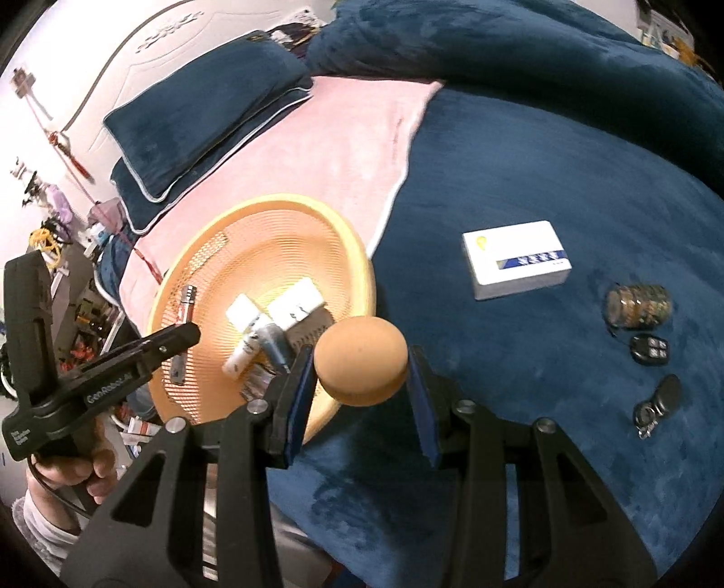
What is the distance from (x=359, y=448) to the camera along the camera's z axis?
0.24 meters

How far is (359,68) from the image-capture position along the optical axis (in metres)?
0.60

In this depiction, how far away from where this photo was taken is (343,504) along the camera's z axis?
21.3 cm

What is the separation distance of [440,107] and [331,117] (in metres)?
0.25

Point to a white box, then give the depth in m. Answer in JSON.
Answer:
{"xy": [515, 258], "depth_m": 0.239}

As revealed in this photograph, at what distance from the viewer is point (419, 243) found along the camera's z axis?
327mm

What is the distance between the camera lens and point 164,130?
0.51 m

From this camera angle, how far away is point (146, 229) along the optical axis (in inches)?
21.43

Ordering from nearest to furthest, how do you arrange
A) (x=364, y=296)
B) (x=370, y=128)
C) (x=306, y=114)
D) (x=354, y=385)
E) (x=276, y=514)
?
(x=354, y=385), (x=364, y=296), (x=276, y=514), (x=370, y=128), (x=306, y=114)

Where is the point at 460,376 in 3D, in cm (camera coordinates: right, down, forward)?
(9.8, 8.2, 24.2)

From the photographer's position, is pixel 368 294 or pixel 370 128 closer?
pixel 368 294

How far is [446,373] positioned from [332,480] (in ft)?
0.51

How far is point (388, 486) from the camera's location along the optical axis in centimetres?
21.1

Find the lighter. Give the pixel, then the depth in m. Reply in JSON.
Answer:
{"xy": [186, 312], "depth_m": 0.193}

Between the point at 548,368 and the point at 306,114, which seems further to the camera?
the point at 306,114

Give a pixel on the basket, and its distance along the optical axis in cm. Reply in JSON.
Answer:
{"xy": [362, 275], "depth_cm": 20.8}

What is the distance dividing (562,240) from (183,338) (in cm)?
39.7

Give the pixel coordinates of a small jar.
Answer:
(637, 305)

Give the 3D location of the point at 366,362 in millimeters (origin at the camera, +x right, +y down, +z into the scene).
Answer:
(4, 29, 107)

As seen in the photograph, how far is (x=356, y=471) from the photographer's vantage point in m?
0.23

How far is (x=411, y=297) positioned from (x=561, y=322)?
0.550ft
